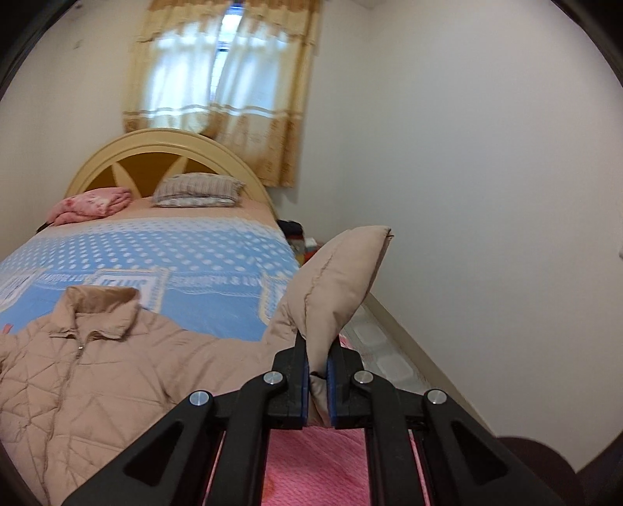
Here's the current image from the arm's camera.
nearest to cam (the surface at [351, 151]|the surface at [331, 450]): surface at [331, 450]
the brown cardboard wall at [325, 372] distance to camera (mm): No brown cardboard wall in view
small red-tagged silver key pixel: No small red-tagged silver key in view
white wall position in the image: [487, 195]
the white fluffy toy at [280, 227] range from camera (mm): Not found
